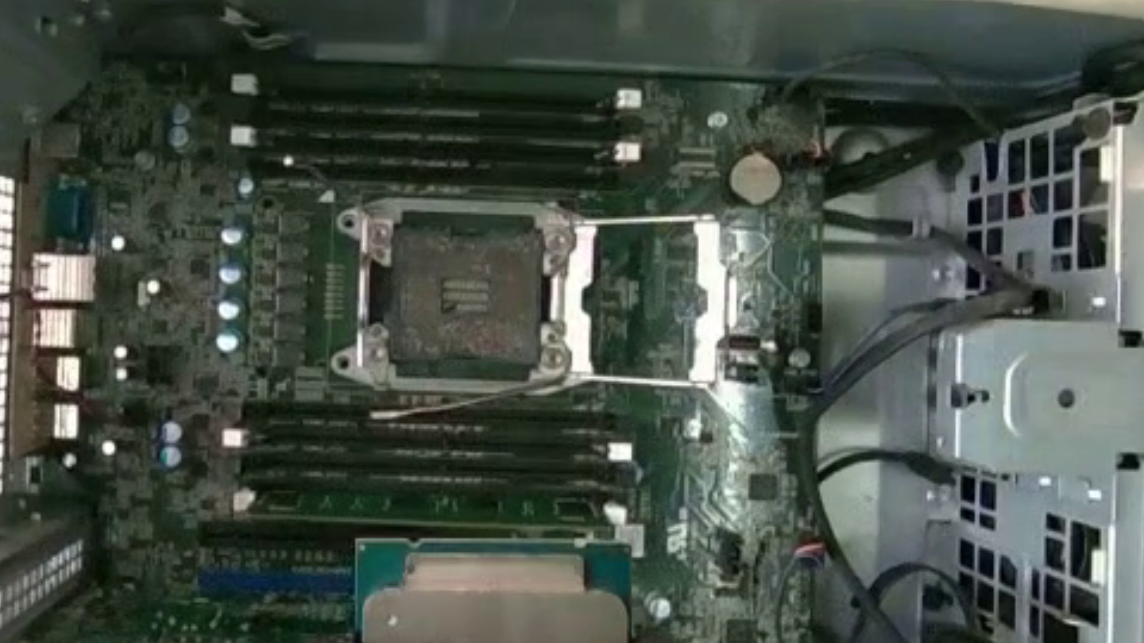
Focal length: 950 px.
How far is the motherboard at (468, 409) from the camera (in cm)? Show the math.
Physical size ≈ 27.3 cm
Edge pixels: (77, 409), (773, 409)
Apparent size = 773 − 77 = 696 px
Distance from the camera = focal length × physical size ÷ apparent size = 950 × 27.3 ÷ 696 = 37.3 cm
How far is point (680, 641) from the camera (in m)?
0.374
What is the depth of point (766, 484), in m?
0.376
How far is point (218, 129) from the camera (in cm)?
37.2
